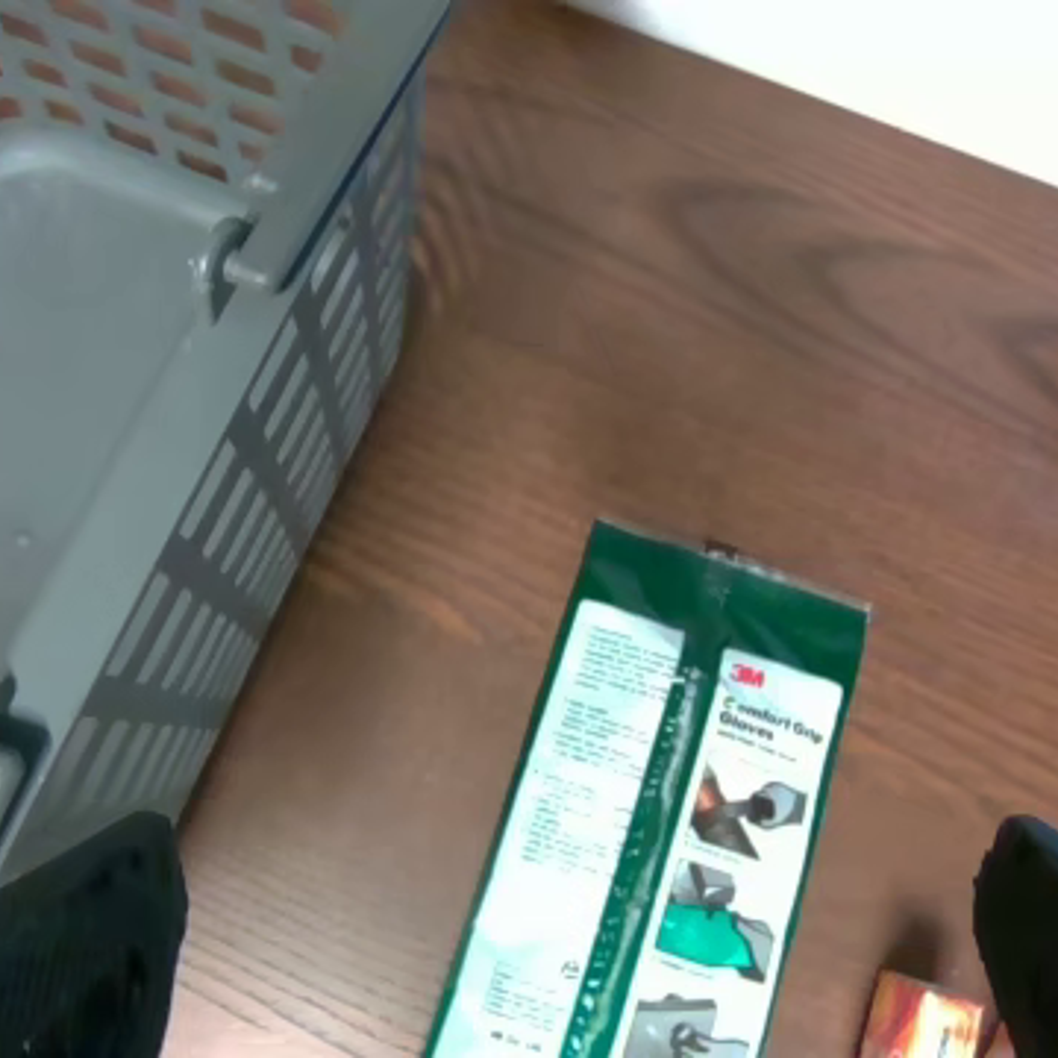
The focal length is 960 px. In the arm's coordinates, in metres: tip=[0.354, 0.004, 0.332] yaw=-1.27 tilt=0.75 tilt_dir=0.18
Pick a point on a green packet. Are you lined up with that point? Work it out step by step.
Green packet: at (630, 930)
Where the gripper would land if lowered vertically: (479, 819)
Error right in the picture ~ 0.065 m
Error up in the picture ~ -0.044 m
Picture right, in the arm's axes = (cos(yaw), sin(yaw)) = (cos(-1.27), sin(-1.27)) = (0.296, -0.955)
Picture up, in the arm's axes = (-sin(yaw), cos(yaw)) = (0.955, 0.296)
Move = error right * picture right + error up * picture up = 0.065 * (0.296, -0.955) + (-0.044) * (0.955, 0.296) = (-0.023, -0.075) m
Target = tip + move = (0.354, 0.004) + (-0.023, -0.075) = (0.331, -0.071) m
Distance to move = sqrt((-0.023)**2 + (-0.075)**2) = 0.078 m
Lined up (within 0.02 m)? 0.078 >= 0.02, so no
